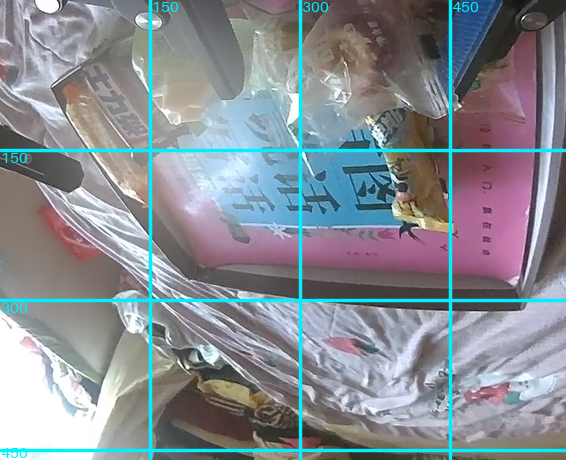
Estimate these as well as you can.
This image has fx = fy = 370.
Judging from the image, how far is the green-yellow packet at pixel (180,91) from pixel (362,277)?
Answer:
Roughly 19.3 cm.
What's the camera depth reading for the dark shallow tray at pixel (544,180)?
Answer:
Roughly 15.2 cm.
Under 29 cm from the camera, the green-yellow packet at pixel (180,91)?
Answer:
Yes.
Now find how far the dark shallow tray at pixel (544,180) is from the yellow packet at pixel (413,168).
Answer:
Roughly 7.3 cm.
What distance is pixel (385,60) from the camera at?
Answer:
Roughly 10.8 cm.
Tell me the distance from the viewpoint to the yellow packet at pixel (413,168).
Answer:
Roughly 16.2 cm.
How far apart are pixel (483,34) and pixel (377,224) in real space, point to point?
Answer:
Roughly 18.3 cm.
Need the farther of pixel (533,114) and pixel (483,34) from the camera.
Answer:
Pixel (533,114).
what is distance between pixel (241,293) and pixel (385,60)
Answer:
Roughly 36.8 cm.
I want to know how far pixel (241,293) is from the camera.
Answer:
Roughly 44.1 cm.
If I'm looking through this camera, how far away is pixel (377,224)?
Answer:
Roughly 24.3 cm.
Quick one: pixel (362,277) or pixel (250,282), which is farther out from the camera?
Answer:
Pixel (250,282).
